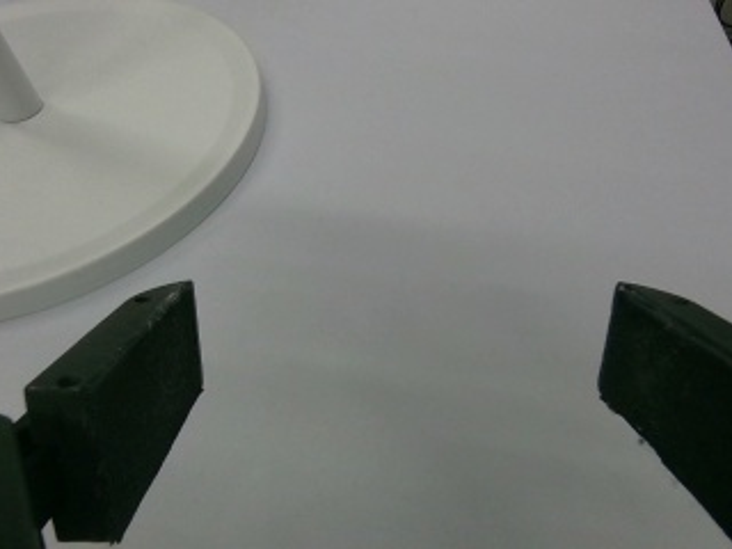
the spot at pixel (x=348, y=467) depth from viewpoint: 13 centimeters
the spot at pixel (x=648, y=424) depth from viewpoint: 9 centimeters
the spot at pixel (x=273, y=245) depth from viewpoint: 18 centimeters
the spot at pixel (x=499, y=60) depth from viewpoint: 25 centimeters
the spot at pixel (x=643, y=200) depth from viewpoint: 19 centimeters
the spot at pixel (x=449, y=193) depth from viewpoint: 19 centimeters
